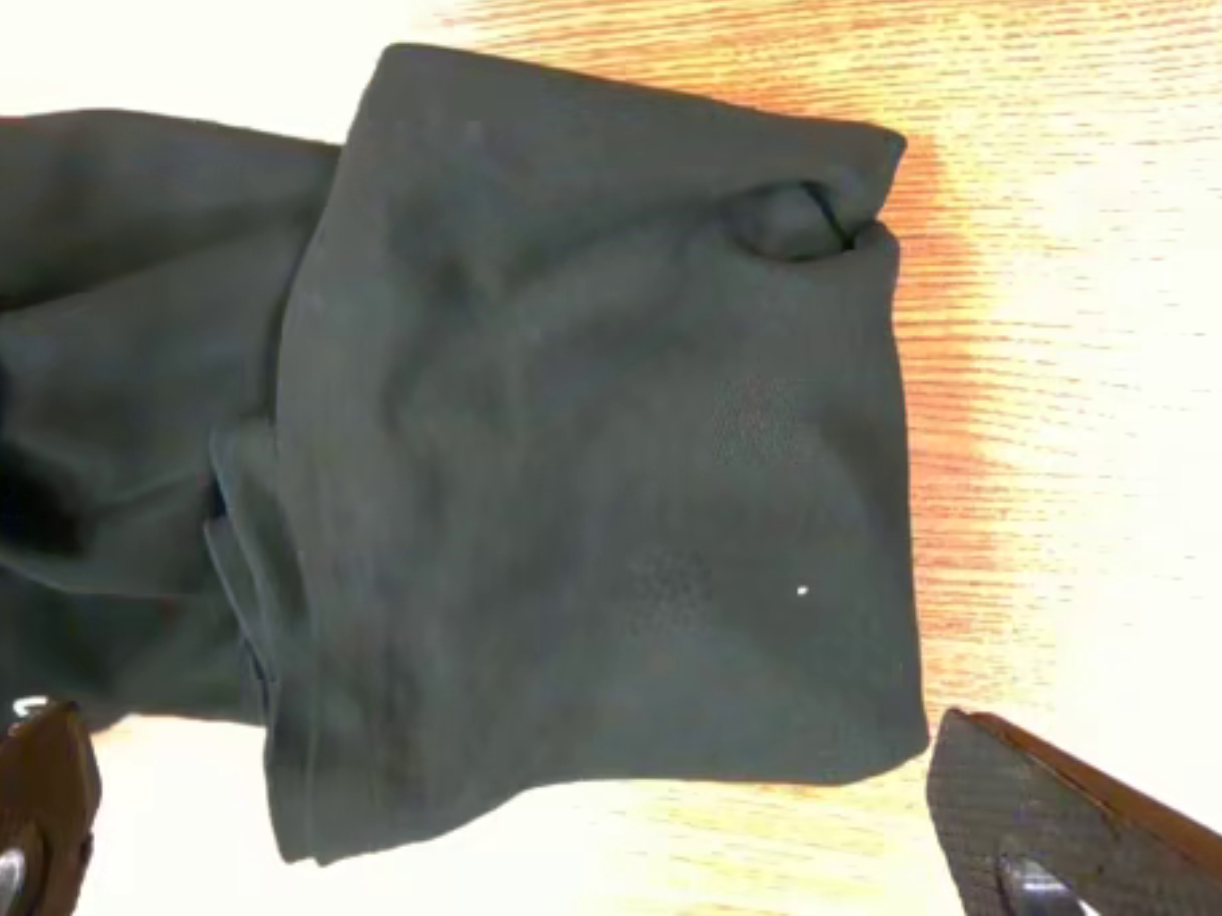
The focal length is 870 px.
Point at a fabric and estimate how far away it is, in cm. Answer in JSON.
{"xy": [423, 404], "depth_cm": 19.3}
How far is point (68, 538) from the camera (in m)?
0.216
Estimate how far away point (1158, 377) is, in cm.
18.9
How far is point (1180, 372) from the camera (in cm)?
18.7
